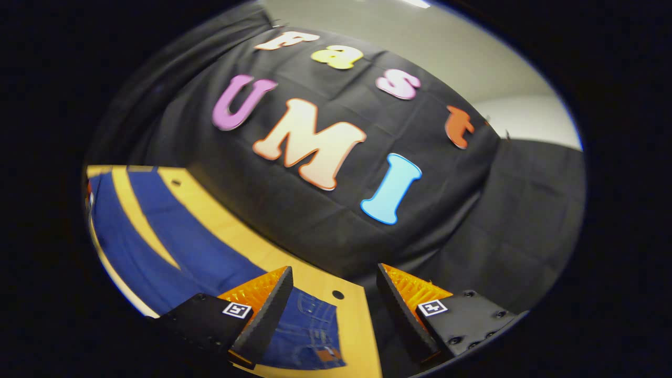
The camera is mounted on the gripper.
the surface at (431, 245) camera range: 701 millimetres
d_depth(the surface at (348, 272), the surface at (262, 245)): 93 millimetres
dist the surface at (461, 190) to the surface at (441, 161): 200 millimetres
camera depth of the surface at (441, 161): 629 millimetres
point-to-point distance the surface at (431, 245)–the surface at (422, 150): 521 millimetres
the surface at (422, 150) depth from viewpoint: 618 millimetres
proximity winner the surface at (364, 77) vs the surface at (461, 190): The surface at (364, 77)
